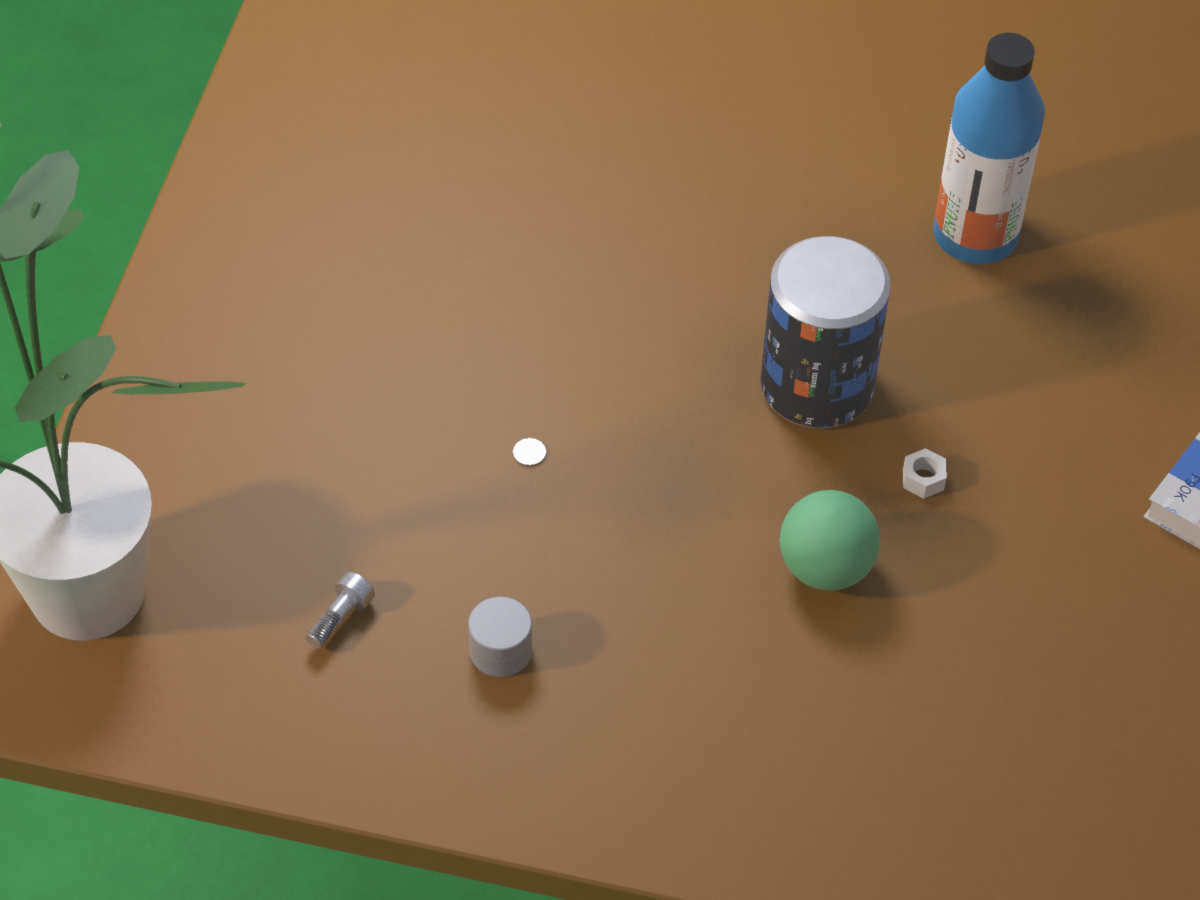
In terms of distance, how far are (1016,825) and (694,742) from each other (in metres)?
0.193

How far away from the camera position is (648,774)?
5.203 ft

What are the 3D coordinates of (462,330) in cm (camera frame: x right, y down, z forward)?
(-9.0, -7.9, 178.1)

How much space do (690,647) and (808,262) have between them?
0.250 m

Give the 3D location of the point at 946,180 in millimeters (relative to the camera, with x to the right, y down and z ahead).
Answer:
(228, -178, 1785)

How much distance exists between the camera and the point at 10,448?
2.872 metres

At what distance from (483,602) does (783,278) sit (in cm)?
27.3

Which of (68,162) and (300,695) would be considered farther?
(300,695)

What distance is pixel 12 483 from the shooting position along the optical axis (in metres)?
1.595

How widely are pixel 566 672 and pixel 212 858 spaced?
1055 mm

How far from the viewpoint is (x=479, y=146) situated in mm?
1879

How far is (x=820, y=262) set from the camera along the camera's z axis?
5.500ft

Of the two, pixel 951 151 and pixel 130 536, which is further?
pixel 951 151

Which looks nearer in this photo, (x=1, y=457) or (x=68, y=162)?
(x=68, y=162)

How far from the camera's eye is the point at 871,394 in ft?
5.700

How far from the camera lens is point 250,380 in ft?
5.756

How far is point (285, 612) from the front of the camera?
164.9 cm
